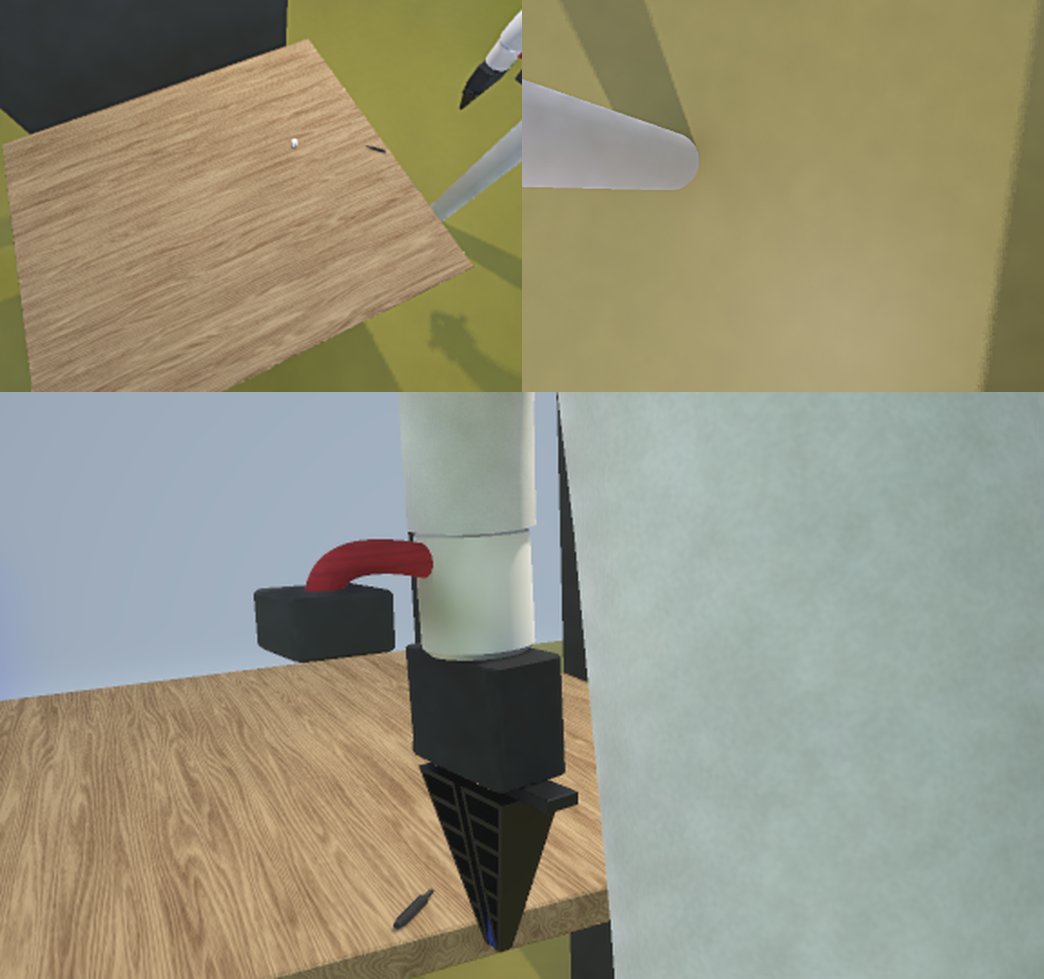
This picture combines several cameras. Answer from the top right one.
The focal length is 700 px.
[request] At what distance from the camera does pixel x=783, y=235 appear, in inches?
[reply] ~43.0 in.
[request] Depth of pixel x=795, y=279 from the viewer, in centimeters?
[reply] ~109.1 cm.
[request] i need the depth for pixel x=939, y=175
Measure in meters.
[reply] ~1.068 m.
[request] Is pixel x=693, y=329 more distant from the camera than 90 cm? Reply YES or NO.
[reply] YES.
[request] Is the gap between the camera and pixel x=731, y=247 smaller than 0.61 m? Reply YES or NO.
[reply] NO.
